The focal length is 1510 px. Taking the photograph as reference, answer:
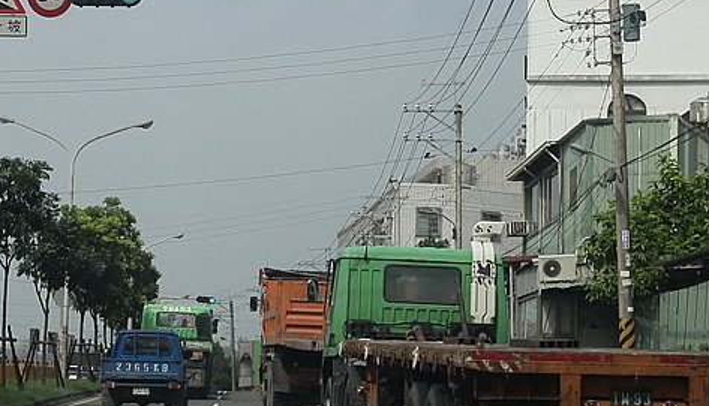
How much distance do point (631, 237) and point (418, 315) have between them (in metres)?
13.8

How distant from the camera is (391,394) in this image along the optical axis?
1635cm

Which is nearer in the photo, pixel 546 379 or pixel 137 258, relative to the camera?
pixel 546 379

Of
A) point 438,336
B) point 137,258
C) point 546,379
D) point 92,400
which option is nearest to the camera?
point 546,379

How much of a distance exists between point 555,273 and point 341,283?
1296 centimetres

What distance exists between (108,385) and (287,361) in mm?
5271

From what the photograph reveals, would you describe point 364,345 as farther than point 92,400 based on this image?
No

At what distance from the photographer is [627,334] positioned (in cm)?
2974

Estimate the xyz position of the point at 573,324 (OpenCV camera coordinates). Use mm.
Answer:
(7131, 3955, 48820)

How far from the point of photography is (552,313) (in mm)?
49730

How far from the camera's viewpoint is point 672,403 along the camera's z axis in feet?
39.4

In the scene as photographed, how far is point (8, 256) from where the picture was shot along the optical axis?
41873 mm

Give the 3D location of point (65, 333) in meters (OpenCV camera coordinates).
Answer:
(-10.08, 4.55, 52.97)

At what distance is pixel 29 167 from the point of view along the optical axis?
40976 mm

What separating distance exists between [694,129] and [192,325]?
66.2 ft

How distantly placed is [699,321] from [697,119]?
13754 millimetres

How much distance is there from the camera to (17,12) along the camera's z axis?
19.7 metres

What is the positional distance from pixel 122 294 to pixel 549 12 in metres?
26.3

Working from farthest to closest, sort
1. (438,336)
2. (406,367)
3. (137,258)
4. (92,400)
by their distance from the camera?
(137,258), (92,400), (438,336), (406,367)

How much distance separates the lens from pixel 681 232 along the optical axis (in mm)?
35561

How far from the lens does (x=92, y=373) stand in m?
60.1

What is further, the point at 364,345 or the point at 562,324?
the point at 562,324

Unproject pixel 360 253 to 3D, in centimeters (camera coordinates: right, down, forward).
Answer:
(9, 77, 2280)
